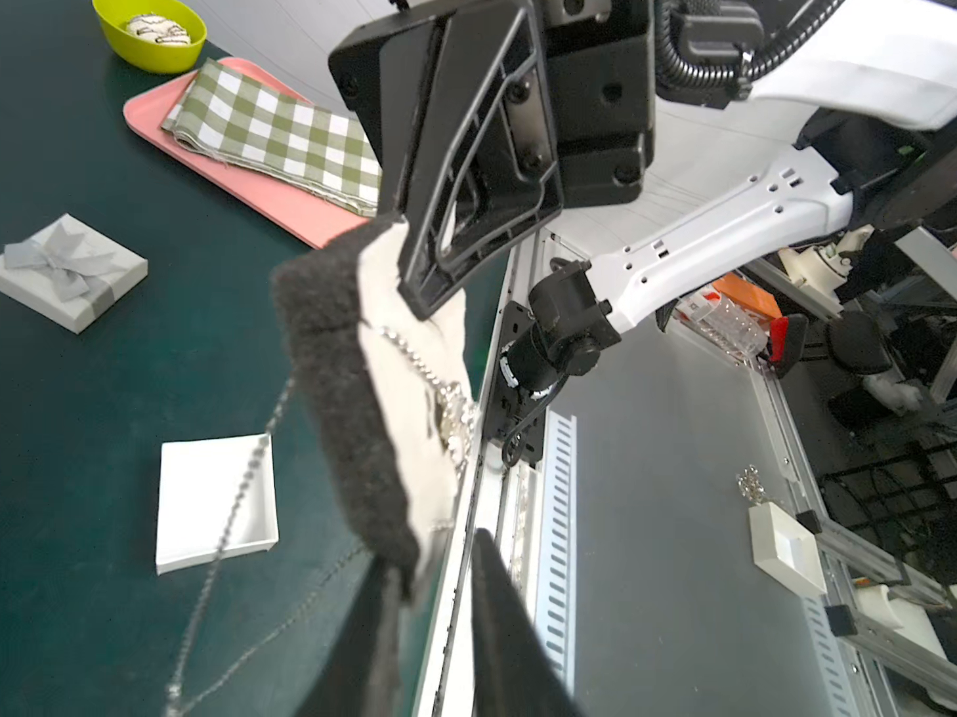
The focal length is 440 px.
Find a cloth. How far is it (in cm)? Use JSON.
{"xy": [239, 122], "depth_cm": 53.8}
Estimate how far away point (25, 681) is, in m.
0.236
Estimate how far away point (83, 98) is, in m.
0.468
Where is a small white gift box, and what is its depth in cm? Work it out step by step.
Location: (68, 272)
Edges: (39, 312), (89, 227)
Size in pixels = √((89 - 39)² + (312 - 227)²) = 99 px
Actual size ≈ 7.6 cm
Depth = focal length · actual size / size in pixels = 440 · 7.6 / 99 = 33.8 cm
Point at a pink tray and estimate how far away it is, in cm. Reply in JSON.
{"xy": [291, 206], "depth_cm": 51.1}
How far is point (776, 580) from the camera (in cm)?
53.6
